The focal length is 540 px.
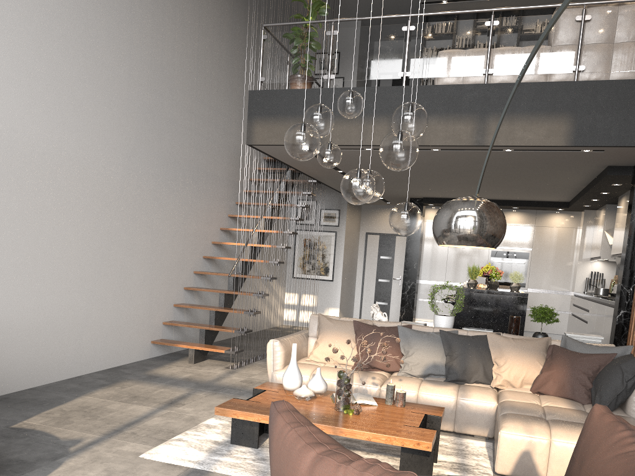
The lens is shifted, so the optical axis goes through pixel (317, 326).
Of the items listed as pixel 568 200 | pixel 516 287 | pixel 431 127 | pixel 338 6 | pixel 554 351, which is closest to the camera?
pixel 554 351

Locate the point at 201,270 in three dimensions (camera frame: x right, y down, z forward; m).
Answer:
(-1.68, -0.81, 7.91)

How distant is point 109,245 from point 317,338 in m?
2.55

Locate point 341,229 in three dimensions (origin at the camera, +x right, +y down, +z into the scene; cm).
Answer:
(47, -192, 1072)

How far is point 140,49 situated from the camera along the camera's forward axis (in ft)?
20.1

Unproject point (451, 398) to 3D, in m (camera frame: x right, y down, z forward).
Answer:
(1.12, 0.60, 4.53)

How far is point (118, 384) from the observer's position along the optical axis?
549cm

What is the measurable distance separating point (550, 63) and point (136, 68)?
14.4 feet

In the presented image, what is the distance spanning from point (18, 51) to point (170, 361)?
360cm

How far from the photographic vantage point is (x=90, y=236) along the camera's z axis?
5680 mm

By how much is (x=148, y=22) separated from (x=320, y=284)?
5782mm

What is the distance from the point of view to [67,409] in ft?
14.9

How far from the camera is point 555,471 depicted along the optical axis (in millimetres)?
3548

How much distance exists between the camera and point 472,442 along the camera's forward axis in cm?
439

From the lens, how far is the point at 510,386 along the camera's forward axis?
4.82 metres

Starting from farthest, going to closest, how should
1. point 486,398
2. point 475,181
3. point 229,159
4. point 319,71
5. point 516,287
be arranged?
point 229,159 > point 475,181 > point 516,287 > point 319,71 > point 486,398

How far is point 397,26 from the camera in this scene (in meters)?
5.69

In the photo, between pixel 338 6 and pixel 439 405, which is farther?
pixel 338 6

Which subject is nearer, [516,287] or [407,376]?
[407,376]

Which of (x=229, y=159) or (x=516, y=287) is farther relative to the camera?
(x=229, y=159)

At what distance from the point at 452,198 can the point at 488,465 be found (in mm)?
6775

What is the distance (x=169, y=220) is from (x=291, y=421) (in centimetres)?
580

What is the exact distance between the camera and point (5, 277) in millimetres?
4733
